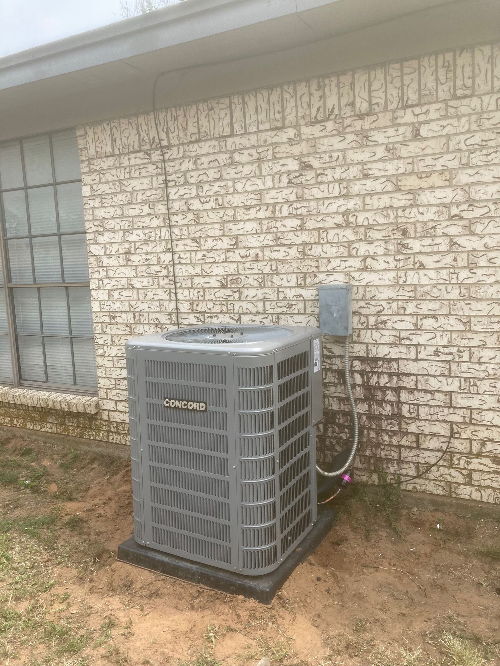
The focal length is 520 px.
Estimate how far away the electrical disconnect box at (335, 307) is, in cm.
351.0
